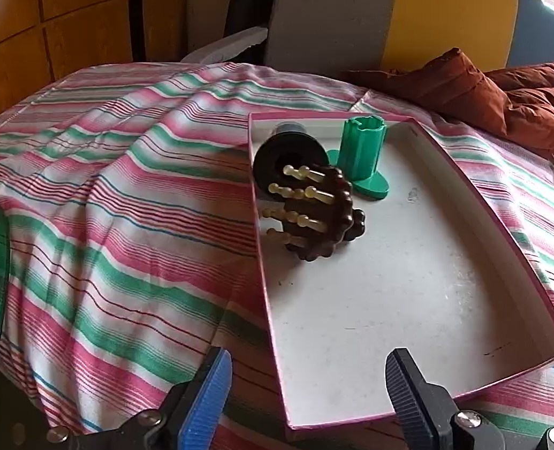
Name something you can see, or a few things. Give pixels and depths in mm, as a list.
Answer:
- green spool (361, 155): 270 mm
- black cylinder (275, 161): 250 mm
- tray (417, 321): 188 mm

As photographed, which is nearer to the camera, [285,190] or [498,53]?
[285,190]

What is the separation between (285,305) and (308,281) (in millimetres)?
24

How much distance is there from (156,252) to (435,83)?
43.5 cm

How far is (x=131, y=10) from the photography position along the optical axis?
92.4 cm

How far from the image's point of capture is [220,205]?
0.27 m

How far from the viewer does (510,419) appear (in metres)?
0.14

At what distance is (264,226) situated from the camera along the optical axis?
246 mm

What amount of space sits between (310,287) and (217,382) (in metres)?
0.12

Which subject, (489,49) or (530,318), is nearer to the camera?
(530,318)

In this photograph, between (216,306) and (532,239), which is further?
(532,239)

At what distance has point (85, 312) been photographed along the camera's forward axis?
0.18 meters

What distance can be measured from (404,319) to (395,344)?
2.0 cm

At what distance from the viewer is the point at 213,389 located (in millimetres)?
92

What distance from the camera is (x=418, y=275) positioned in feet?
0.70

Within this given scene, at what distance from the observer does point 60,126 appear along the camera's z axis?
404 mm

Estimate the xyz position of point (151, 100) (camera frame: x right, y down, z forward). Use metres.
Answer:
(-0.188, -0.189, 0.443)

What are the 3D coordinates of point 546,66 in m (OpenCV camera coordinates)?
(0.633, -0.422, 0.530)
